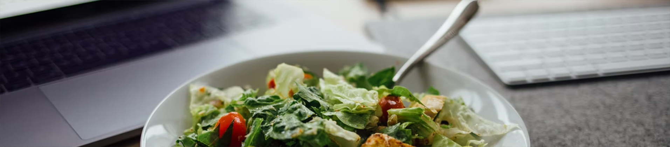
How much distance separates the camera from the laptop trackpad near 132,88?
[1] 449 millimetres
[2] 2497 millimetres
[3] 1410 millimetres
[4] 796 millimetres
[1]
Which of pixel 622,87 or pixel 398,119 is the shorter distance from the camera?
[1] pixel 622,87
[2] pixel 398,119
[2]
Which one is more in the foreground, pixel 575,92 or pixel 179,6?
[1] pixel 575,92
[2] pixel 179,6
[1]
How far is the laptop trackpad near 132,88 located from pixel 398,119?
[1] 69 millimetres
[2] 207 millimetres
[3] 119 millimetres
[2]
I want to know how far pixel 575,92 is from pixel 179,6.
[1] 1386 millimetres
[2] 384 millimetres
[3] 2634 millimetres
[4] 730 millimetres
[2]
